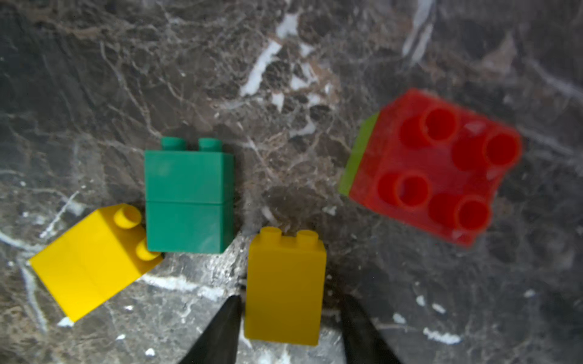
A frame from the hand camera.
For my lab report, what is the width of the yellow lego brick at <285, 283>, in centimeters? 3 cm
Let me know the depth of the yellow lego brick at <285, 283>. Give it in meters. 0.08 m
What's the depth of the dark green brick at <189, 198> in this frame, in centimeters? 8 cm
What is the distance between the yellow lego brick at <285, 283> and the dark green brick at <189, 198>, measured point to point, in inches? 2 in
